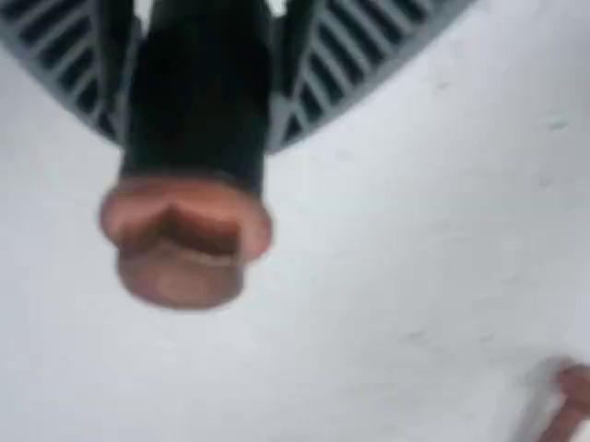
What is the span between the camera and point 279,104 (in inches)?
2.36

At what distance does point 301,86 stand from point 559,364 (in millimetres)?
219

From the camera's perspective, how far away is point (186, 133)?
0.051m

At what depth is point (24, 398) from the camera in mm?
228

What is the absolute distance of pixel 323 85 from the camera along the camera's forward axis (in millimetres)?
56

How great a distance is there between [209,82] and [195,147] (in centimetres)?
1.0

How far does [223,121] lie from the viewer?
0.053 m

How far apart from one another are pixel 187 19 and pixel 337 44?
0.078ft

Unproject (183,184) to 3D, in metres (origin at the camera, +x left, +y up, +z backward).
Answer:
(0.015, 0.004, -0.050)

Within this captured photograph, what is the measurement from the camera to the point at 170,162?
0.165ft

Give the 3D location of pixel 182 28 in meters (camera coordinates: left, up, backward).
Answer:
(0.017, 0.027, -0.059)

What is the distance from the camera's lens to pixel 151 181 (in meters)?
0.051

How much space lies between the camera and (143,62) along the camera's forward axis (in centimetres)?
5.9

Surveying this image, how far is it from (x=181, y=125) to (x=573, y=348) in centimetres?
23.4
